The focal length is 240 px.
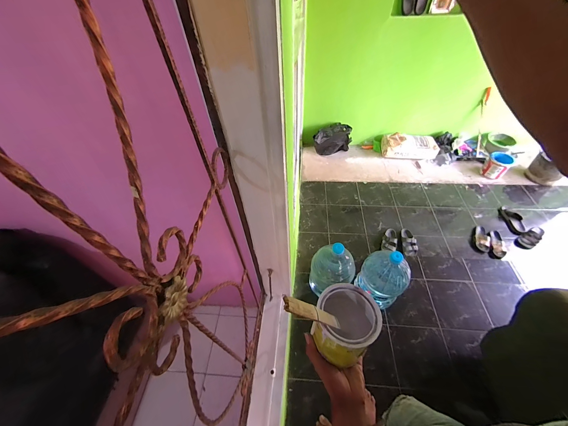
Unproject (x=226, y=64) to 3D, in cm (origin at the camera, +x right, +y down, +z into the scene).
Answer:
(-8.9, -22.8, 36.7)

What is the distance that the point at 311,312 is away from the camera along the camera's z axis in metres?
0.35

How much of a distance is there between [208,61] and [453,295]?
1823mm

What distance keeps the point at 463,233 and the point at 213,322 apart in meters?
1.96

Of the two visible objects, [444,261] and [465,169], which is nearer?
[444,261]

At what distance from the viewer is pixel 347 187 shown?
2256mm

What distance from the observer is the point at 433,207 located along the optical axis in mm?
2079

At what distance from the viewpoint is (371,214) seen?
204.8cm

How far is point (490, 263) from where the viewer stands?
63.25 inches

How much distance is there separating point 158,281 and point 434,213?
2.28 meters

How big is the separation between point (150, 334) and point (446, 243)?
6.869 ft

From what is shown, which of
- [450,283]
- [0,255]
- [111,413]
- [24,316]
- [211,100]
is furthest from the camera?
[450,283]

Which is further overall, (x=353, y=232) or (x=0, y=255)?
(x=353, y=232)

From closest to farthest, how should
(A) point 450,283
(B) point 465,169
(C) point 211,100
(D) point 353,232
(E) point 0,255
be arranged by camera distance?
(C) point 211,100 < (E) point 0,255 < (A) point 450,283 < (D) point 353,232 < (B) point 465,169

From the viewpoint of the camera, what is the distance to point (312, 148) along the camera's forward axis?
2.60m

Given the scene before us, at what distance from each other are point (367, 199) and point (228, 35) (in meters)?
1.97

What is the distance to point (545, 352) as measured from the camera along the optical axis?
101.8 centimetres

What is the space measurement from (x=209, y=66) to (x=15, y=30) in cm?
49.2

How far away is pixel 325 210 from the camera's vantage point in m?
2.10

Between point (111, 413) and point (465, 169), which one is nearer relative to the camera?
point (111, 413)

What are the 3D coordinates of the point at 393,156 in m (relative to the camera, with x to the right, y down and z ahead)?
(1.120, -0.583, 2.453)

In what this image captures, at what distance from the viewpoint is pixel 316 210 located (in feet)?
6.89

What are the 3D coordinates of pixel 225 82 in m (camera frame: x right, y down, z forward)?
(-0.096, -0.215, 0.395)
